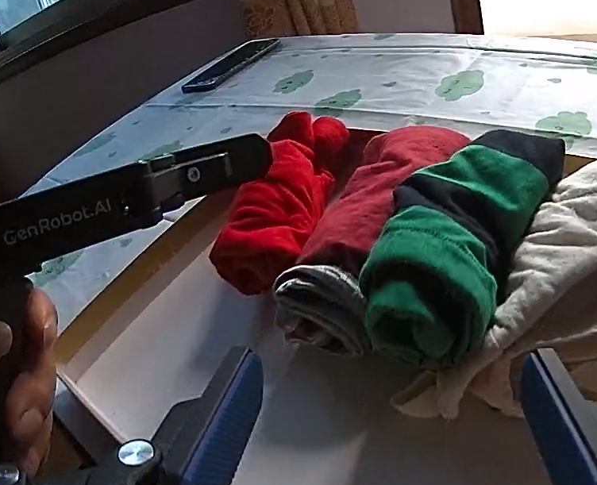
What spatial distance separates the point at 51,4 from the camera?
4.375ft

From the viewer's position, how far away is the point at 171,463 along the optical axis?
0.258ft

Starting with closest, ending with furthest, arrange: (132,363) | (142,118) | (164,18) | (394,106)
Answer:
(132,363)
(394,106)
(142,118)
(164,18)

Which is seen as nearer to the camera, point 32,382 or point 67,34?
point 32,382

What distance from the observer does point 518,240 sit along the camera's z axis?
0.179 metres

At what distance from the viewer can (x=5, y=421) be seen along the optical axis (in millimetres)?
164

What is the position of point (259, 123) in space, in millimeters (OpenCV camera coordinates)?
(-41, -116, 470)

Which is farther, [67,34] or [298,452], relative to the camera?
[67,34]

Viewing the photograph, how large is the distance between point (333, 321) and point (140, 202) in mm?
92

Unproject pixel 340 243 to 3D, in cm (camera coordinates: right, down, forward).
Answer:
(1.8, 0.0, 21.0)

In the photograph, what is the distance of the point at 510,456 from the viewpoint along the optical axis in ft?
0.530

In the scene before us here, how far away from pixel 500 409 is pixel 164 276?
0.230 metres

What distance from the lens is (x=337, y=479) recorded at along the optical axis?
0.177 metres

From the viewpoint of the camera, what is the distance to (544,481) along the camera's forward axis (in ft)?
0.487

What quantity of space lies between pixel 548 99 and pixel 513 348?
281 mm

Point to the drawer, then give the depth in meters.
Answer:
(304, 444), 0.194 meters

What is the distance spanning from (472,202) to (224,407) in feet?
0.432

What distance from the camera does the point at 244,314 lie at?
10.73 inches
